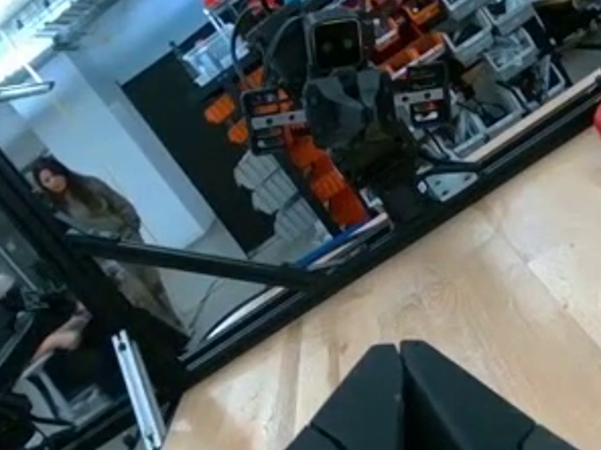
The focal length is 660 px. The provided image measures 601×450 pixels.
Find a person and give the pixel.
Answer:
(86, 209)

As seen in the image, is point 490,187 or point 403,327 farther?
point 490,187

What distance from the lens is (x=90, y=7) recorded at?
16.469 ft

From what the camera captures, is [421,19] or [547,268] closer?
[547,268]

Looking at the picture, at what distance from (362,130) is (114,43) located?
4894 millimetres

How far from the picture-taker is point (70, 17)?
503.0 centimetres

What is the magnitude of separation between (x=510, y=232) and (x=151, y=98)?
444.2 cm

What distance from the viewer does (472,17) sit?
90.69 inches

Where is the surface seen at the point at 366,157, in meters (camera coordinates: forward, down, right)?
(0.730, -0.075, 0.074)

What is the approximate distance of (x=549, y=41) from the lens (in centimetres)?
235.8

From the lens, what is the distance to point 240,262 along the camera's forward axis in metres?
0.778

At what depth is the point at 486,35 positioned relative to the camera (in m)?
2.273

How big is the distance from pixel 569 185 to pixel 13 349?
68.5 cm

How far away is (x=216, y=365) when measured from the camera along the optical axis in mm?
812

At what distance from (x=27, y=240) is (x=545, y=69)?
203.2 cm

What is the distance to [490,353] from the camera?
45.6 cm

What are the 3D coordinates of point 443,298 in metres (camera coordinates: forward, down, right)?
(0.582, 0.067, 0.129)
